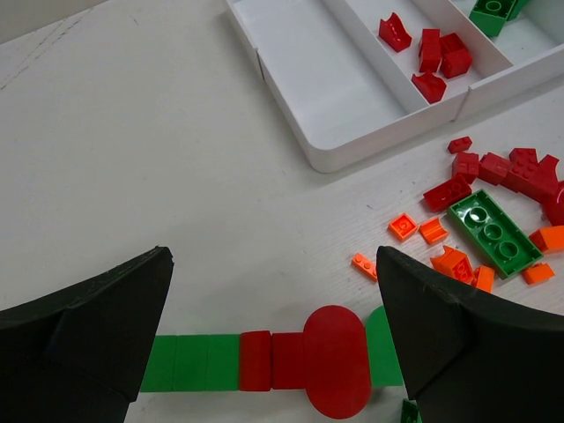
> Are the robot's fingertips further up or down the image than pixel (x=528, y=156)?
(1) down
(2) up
(1)
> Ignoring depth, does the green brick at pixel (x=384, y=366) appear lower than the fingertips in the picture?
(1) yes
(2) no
(1)
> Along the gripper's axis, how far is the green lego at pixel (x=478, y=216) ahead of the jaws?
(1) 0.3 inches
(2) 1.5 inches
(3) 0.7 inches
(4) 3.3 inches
(4)
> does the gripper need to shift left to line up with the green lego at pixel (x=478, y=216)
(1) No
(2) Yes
(1)
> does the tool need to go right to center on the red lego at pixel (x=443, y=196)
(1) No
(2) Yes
(2)
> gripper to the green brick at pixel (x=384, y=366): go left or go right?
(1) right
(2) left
(1)
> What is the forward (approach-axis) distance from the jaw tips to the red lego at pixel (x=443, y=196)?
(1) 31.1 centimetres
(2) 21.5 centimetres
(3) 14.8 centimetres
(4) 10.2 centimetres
(4)
